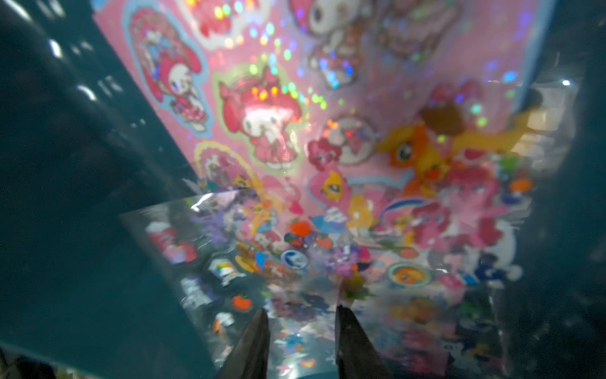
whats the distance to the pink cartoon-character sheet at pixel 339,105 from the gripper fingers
About 3.3 inches straight-line.
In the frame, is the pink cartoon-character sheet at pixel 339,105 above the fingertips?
Yes.
